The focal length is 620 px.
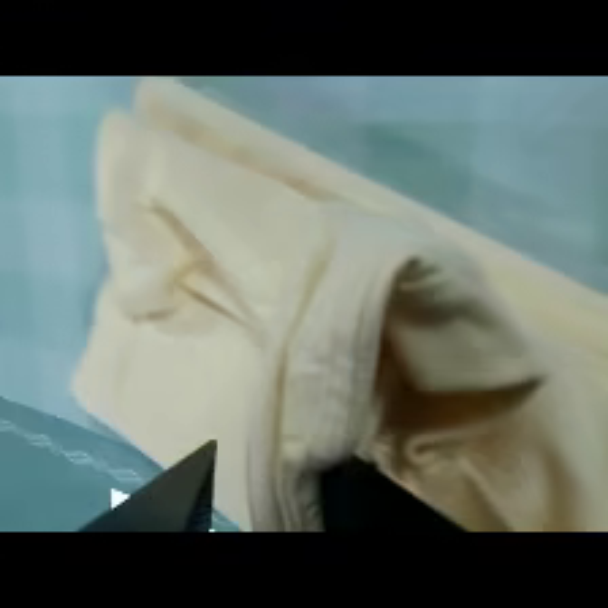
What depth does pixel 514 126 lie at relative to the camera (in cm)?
20.5

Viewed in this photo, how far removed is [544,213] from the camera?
204mm

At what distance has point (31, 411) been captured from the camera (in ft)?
1.297

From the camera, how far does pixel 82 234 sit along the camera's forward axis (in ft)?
1.101

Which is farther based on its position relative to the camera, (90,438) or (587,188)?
(90,438)

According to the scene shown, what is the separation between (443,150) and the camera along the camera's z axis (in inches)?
8.63

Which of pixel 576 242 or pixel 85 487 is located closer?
pixel 576 242

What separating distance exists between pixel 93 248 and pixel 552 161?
0.742 ft

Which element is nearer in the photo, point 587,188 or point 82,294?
point 587,188

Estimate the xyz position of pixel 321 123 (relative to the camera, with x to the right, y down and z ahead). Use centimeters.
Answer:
(2.3, -8.5, 24.5)

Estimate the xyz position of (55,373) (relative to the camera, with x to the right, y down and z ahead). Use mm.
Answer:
(-124, 21, 372)

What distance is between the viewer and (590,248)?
0.650 feet

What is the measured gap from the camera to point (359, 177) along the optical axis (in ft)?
0.779

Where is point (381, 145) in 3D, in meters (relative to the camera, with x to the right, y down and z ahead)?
(0.044, -0.072, 0.232)

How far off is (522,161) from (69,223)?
23.5 centimetres

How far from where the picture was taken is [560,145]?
19.8 centimetres

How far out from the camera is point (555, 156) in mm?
199

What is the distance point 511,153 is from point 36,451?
0.328m

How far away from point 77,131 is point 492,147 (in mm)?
211

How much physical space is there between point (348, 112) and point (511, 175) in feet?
0.217

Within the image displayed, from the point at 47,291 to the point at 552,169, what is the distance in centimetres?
27.3
